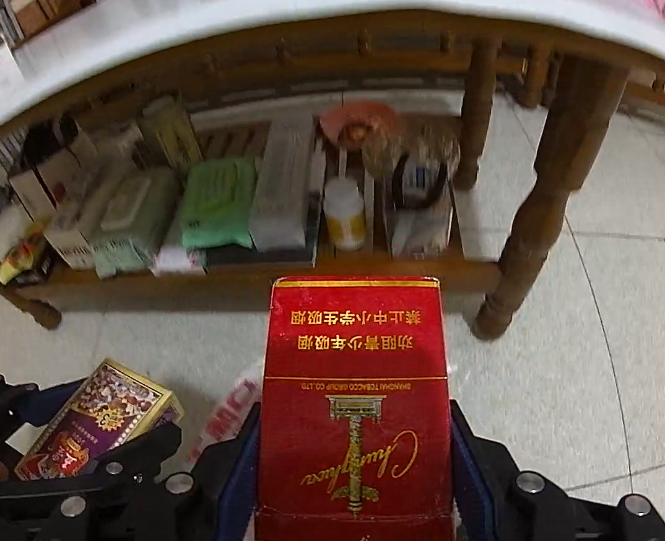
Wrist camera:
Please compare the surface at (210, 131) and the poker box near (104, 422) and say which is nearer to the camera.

the poker box near (104, 422)

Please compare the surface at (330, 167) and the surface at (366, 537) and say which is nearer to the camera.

the surface at (366, 537)

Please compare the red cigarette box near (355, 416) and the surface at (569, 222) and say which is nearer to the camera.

the red cigarette box near (355, 416)

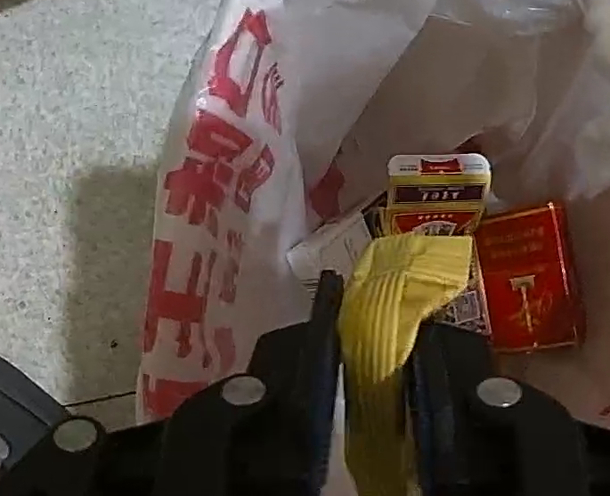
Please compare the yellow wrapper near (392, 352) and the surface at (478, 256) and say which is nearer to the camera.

the yellow wrapper near (392, 352)

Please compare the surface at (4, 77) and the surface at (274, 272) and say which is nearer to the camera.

the surface at (274, 272)

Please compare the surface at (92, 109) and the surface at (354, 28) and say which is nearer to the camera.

the surface at (354, 28)

